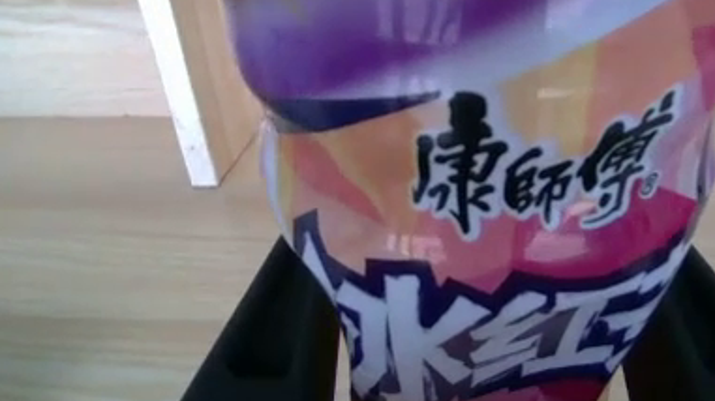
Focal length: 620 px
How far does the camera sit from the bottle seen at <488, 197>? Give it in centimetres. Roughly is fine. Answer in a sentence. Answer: From the lens, the bottle seen at <488, 197> is about 6 cm away.
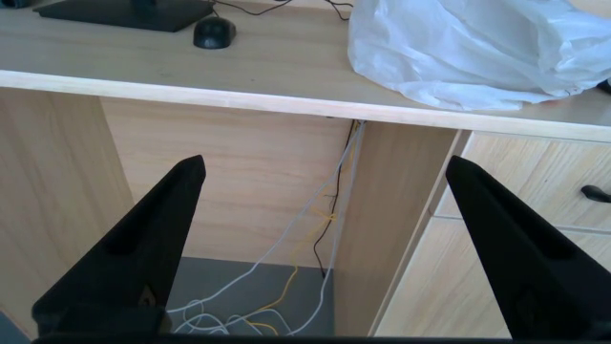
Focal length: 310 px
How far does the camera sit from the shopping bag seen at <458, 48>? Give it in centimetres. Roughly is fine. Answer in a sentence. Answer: From the lens, the shopping bag seen at <458, 48> is about 30 cm away.
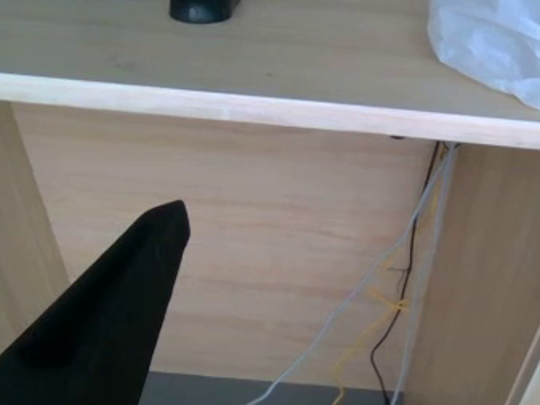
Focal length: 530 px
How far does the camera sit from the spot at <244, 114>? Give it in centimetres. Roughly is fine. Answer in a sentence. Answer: From the lens, the spot at <244, 114> is about 33 cm away.
